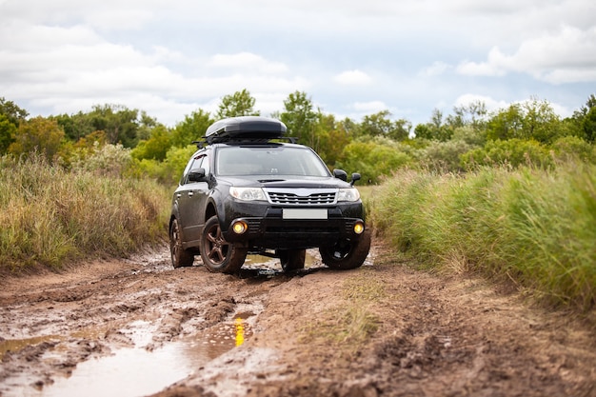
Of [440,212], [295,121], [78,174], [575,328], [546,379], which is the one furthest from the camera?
[295,121]

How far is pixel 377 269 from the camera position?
423 inches

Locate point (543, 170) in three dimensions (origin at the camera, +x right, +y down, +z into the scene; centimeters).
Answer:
(263, -30, 808)

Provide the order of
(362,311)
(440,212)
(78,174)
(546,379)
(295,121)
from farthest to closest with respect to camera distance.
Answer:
(295,121) > (78,174) > (440,212) > (362,311) > (546,379)

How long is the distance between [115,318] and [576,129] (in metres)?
54.2

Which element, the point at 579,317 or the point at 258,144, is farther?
the point at 258,144

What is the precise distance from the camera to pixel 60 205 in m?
13.8

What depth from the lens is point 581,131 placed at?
54656 millimetres

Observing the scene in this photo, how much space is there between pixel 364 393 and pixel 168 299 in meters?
4.54

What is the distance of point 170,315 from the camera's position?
299 inches

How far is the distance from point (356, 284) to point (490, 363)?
11.7 ft

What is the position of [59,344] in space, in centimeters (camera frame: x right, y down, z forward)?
(-201, 123, 637)

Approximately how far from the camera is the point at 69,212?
13797 mm

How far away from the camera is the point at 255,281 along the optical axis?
1020 centimetres

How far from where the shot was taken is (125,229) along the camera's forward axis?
15539 millimetres

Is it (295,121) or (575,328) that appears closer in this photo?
(575,328)

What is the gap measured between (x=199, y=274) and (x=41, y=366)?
482 cm

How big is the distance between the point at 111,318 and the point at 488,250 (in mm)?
4242

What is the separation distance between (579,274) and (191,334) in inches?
133

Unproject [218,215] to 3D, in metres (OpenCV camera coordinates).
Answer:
(-1.05, 0.23, 9.95)

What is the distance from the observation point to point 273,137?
12992mm

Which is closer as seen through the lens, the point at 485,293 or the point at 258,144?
the point at 485,293

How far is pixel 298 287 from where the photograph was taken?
8859mm
